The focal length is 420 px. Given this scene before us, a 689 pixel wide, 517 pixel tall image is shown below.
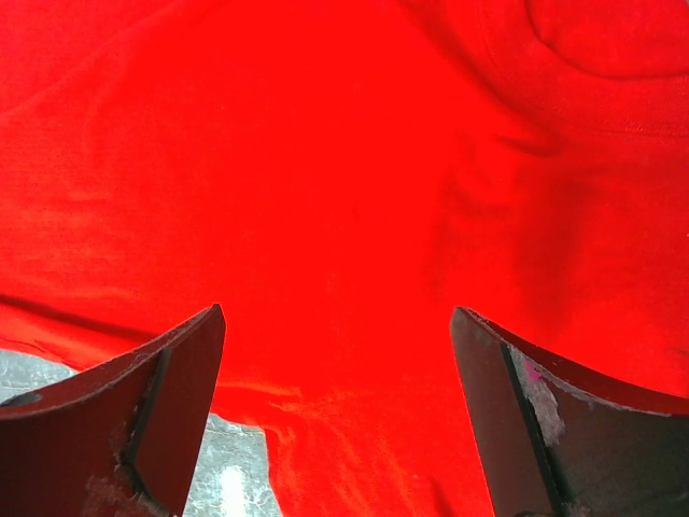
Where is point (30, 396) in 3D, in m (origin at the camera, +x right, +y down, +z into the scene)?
(-0.057, 0.025, 0.076)

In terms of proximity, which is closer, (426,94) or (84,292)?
(426,94)

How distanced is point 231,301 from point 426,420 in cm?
12.9

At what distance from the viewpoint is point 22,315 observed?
322mm

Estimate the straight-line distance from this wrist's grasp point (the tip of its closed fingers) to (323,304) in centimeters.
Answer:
8.0

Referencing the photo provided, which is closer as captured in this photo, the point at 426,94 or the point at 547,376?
the point at 547,376

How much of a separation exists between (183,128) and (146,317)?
125mm

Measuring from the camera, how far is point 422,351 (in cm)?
21.3

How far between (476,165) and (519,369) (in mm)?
122

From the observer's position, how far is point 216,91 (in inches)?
9.19

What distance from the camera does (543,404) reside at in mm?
84

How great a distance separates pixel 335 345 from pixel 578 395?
0.540 ft

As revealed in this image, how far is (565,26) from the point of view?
0.574ft

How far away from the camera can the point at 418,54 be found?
0.190m

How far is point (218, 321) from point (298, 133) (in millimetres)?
116

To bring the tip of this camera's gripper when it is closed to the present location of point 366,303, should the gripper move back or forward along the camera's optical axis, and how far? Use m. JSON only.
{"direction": "forward", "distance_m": 0.069}

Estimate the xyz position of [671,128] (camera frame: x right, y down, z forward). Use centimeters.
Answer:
(13.3, -5.3, 16.8)

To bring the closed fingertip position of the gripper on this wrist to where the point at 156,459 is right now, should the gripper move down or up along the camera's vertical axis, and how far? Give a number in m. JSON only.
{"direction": "down", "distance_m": 0.025}

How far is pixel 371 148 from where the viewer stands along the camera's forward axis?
205mm

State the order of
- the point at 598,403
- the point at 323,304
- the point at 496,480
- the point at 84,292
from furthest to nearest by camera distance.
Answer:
the point at 84,292 > the point at 323,304 > the point at 496,480 > the point at 598,403

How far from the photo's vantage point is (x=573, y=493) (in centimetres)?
7.4

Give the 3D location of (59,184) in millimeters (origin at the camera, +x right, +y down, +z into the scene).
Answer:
(-198, -52, 292)

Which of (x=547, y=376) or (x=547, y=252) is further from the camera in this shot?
(x=547, y=252)

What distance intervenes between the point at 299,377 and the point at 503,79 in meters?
0.185

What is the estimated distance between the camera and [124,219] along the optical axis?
0.274 metres

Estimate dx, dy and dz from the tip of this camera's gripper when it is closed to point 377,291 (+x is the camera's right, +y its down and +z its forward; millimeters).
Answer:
(20, -5, 66)

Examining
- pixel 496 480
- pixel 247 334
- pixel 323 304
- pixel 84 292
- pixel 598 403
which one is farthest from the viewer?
pixel 84 292
